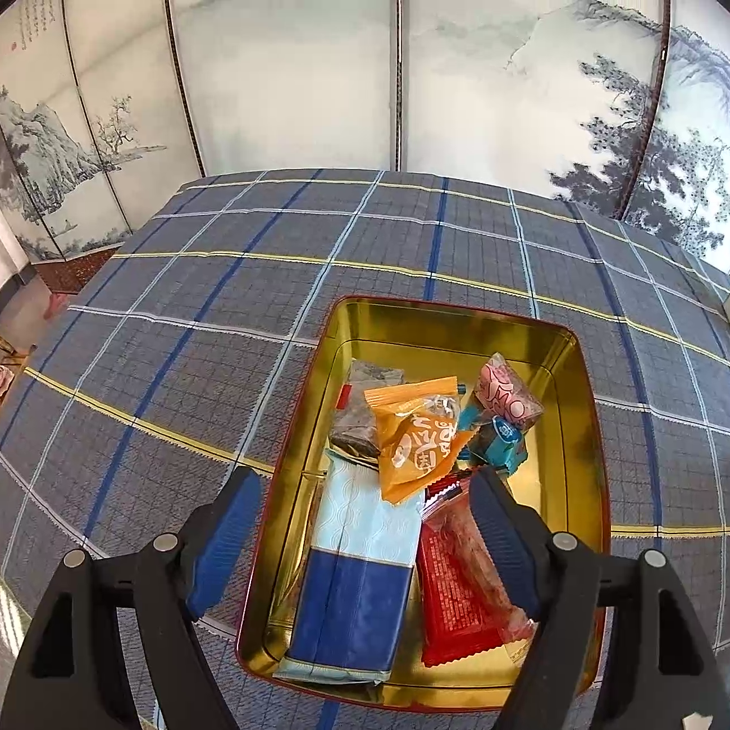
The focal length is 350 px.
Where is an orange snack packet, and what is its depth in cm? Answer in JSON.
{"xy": [421, 442], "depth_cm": 16.7}
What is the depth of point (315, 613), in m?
0.135
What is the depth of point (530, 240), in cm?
36.9
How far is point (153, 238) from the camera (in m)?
0.413
